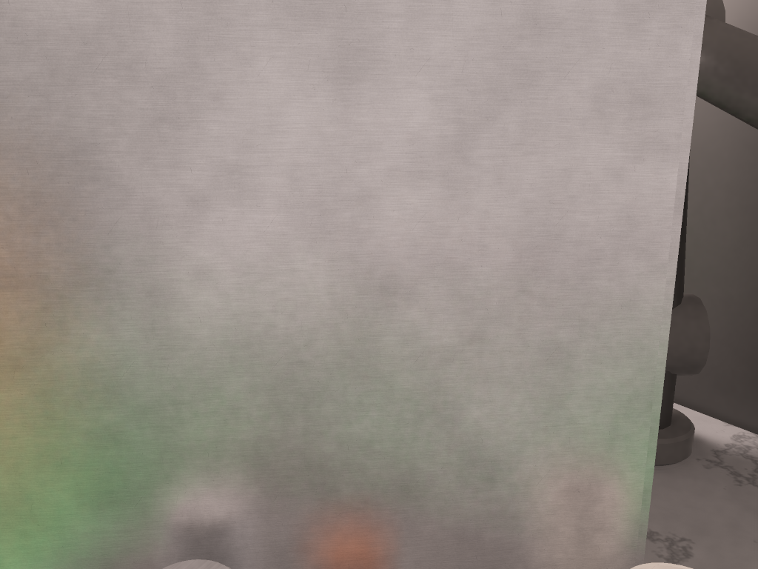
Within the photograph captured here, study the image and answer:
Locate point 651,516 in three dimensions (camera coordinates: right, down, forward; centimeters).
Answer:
(28.4, 24.1, 73.7)

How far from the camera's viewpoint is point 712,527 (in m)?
0.72

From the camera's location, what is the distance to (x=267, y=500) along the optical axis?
0.49 m

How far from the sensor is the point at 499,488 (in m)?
0.51

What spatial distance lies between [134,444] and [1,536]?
0.360 ft

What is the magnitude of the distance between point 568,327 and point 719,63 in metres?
0.40

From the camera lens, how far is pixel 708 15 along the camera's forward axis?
78.4cm

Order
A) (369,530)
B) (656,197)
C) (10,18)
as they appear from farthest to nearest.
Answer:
(369,530)
(656,197)
(10,18)

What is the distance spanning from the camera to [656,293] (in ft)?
1.59

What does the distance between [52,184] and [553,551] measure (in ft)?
1.40

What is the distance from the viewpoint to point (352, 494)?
49.5 cm

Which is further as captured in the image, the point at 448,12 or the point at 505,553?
the point at 505,553

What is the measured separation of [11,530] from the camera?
18.55 inches

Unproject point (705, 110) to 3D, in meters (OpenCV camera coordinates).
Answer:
(0.429, -0.228, 0.931)

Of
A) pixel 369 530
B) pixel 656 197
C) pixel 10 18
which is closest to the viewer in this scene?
pixel 10 18

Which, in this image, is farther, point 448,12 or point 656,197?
point 656,197

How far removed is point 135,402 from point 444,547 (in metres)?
0.24

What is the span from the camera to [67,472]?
46.6cm

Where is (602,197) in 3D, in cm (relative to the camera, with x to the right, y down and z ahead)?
(14.7, -5.7, 46.3)

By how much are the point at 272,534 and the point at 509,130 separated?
1.041ft

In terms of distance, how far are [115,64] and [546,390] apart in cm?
34.6

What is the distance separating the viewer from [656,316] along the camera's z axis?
1.605 ft
